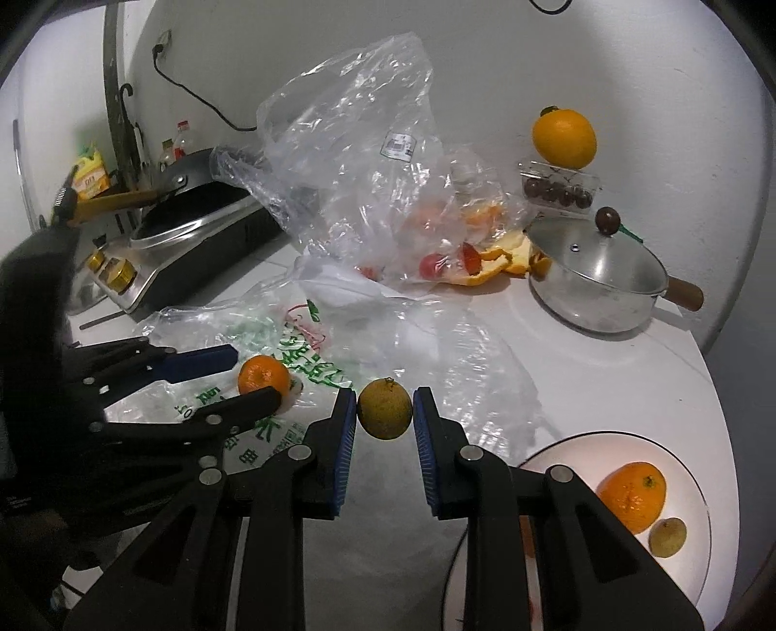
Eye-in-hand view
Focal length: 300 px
At a 0.042 metres opening, is the small yellow-green round fruit @ column 385, row 411 too wide for the gripper fingers? Answer yes or no.
Answer: no
Relative to the large orange @ column 563, row 136, tell me if the small yellow-green round fruit @ column 385, row 411 is right or left in the image.
Answer: left
Image-space vertical direction of the small yellow-green round fruit @ column 385, row 411 relative to the large orange @ column 563, row 136: up or down?
Answer: down
Which way along the image's horizontal axis does the white plate @ column 573, row 448 need to go to meet the small yellow-green round fruit @ column 385, row 411? Reply with left or right.
Answer: left
Is the white plate @ column 573, row 448 a place that the large orange @ column 563, row 136 reaches by moving closer to the camera or farther from the camera?
Answer: closer
To get to the small yellow-green round fruit @ column 385, row 411, which way along the depth axis does the large orange @ column 563, row 136 move, closer to the camera or farther from it?
Answer: closer
Which way in the image, up or down, should the robot move the large orange @ column 563, row 136 to put it at the white plate @ column 573, row 448?
Answer: down
